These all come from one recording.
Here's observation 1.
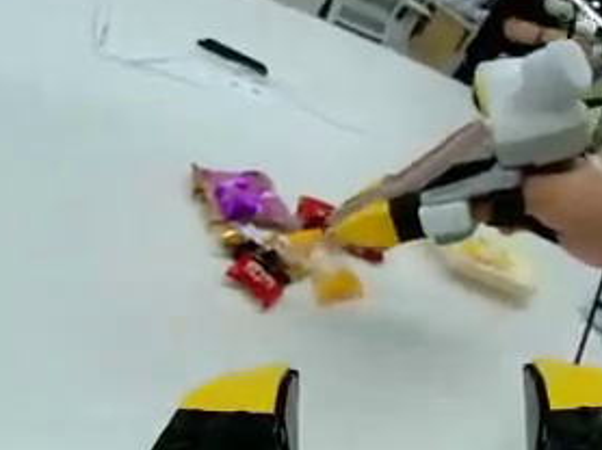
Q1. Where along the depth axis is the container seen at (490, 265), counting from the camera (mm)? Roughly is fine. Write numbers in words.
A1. Five hundred fifteen millimetres

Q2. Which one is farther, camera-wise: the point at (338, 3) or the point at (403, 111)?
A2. The point at (338, 3)

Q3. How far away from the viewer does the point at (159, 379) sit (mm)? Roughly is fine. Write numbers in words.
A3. Two hundred sixty-four millimetres

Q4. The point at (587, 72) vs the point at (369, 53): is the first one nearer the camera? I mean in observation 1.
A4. Yep

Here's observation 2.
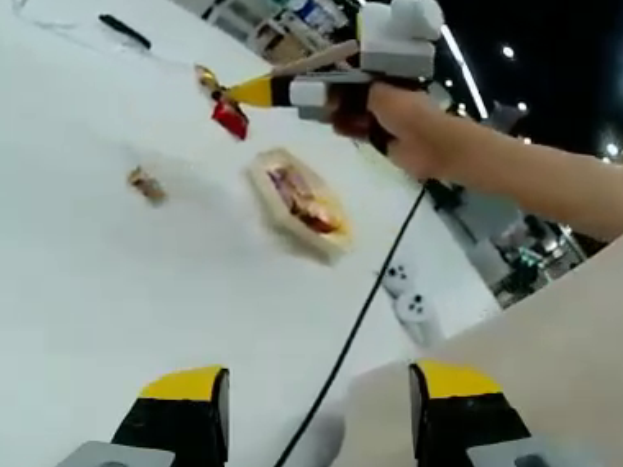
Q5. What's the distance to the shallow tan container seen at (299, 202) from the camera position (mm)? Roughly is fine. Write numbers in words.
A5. Five hundred twenty-four millimetres

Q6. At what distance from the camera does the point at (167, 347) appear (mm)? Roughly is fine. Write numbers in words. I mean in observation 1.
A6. Two hundred eighty-four millimetres

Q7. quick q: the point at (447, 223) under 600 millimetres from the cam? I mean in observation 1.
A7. Yep

